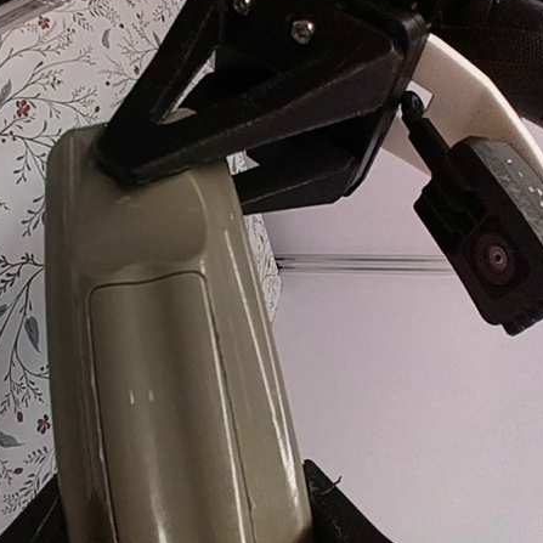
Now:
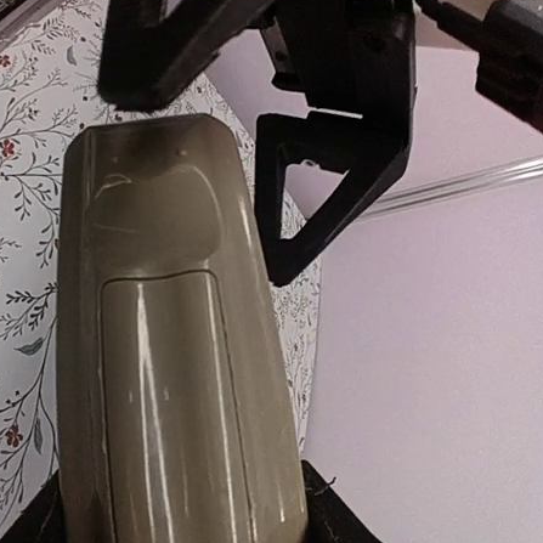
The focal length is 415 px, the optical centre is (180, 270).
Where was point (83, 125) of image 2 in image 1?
[97, 109]
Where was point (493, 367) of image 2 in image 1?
[421, 441]
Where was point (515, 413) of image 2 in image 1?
[432, 489]
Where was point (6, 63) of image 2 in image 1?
[45, 26]
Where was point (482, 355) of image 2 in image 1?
[413, 427]
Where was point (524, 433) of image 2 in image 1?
[437, 509]
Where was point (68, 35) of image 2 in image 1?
[109, 18]
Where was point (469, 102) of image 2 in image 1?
hidden
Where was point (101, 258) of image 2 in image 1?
moved
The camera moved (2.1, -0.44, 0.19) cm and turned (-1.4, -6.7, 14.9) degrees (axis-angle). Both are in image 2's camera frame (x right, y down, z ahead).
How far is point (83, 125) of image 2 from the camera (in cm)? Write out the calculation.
Same point in image 1: (97, 109)
Lens distortion: too large to triangulate
Depth ≈ 39.6 cm
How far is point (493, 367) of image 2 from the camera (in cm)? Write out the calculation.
Same point in image 1: (421, 441)
Lens distortion: too large to triangulate
Depth ≈ 52.5 cm
